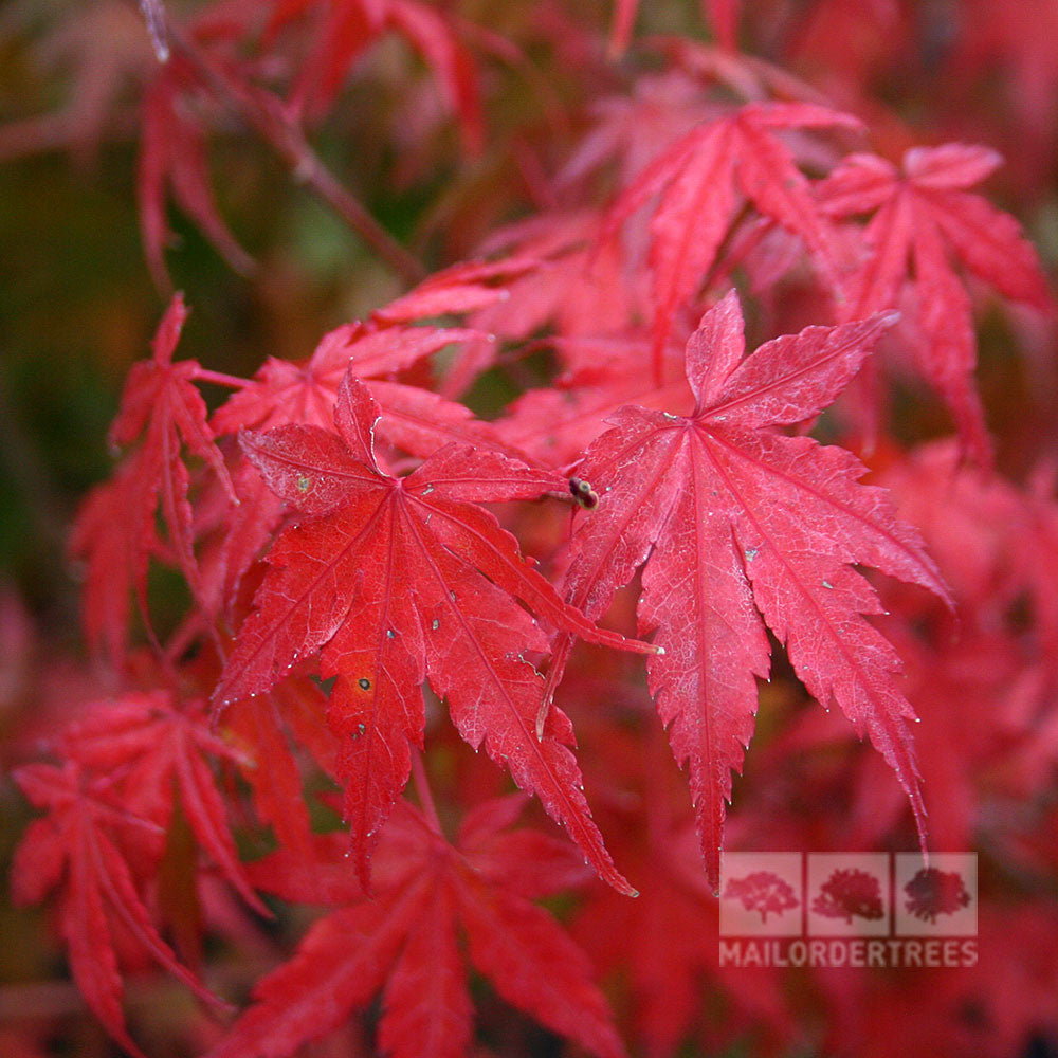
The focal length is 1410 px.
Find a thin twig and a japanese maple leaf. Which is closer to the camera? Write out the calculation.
Thin twig: pixel (295, 151), depth ≈ 22.7 cm
Japanese maple leaf: pixel (748, 549), depth ≈ 15.8 cm
Depths: 15.8 < 22.7
Closer to the camera: japanese maple leaf
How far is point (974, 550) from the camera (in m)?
0.23
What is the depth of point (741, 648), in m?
0.15
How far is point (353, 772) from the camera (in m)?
0.15
